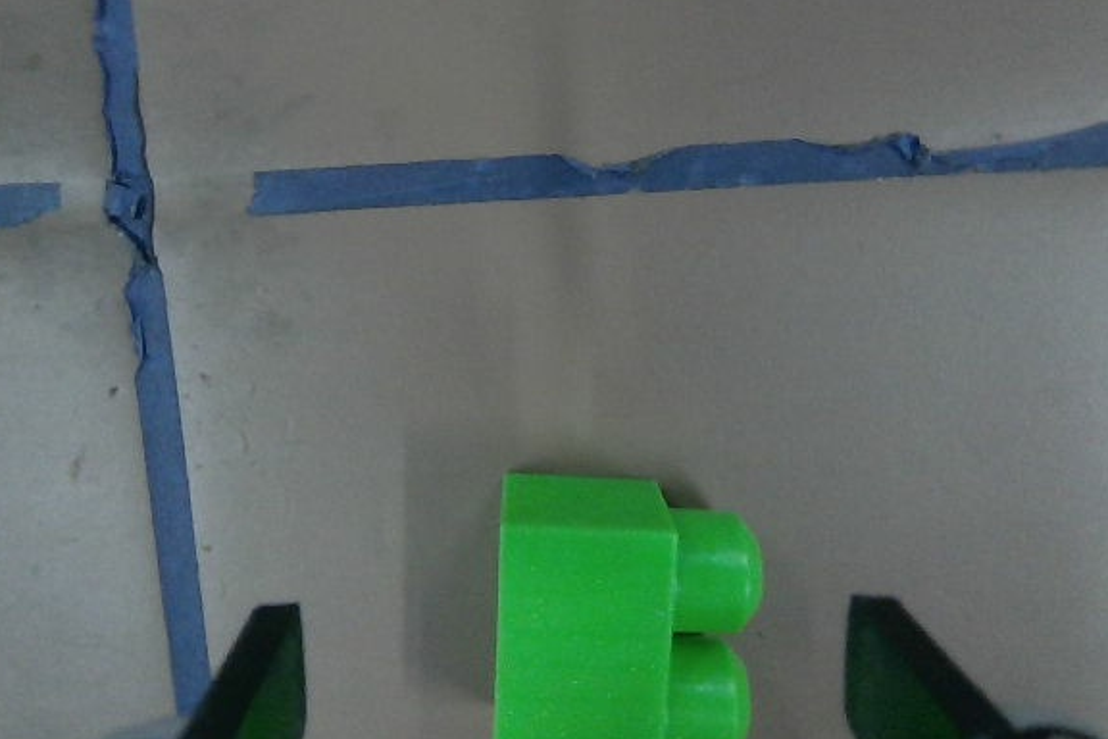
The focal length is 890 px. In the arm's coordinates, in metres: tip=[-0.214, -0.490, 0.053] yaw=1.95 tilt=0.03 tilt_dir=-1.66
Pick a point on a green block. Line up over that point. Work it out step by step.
Green block: pixel (622, 582)
Going straight down, the gripper lands at: (564, 559)
Error right in the picture ≈ 0.012 m
Error up in the picture ≈ -0.006 m
Picture right, in the arm's axes = (cos(yaw), sin(yaw)) = (cos(1.95), sin(1.95)) = (-0.370, 0.929)
Picture up, in the arm's axes = (-sin(yaw), cos(yaw)) = (-0.929, -0.370)
Move = error right × picture right + error up × picture up = 0.012 × (-0.370, 0.929) + (-0.006) × (-0.929, -0.370) = (0.001, 0.013) m
New position = tip + move = (-0.214, -0.490) + (0.001, 0.013) = (-0.213, -0.477) m
Distance to move = √(0.001² + 0.013²) = 0.013 m
Lined up already (within 0.02 m)? 0.013 < 0.02, so yes
